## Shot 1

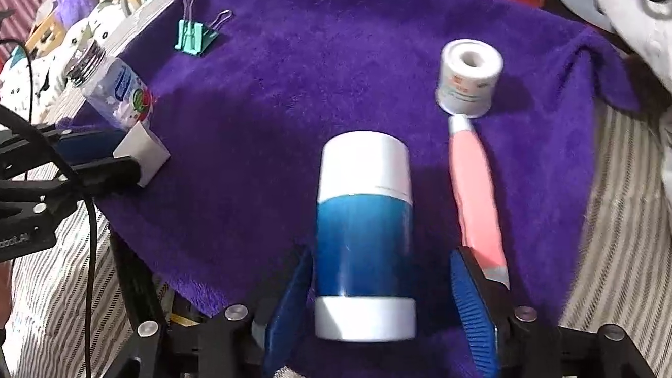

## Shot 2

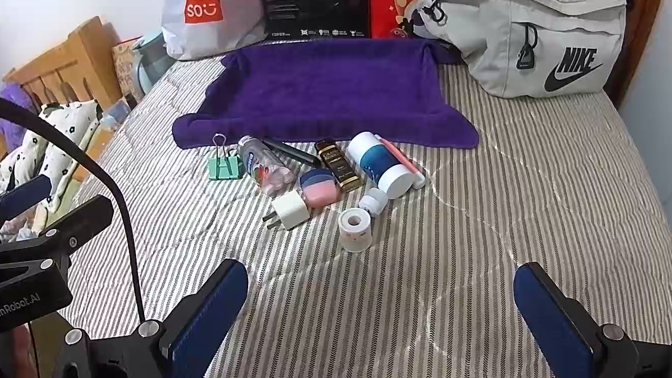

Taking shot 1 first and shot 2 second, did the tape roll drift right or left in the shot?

left

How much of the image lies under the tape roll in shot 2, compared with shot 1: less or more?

less

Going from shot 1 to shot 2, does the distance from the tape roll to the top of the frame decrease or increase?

increase

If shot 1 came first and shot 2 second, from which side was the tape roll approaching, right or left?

right

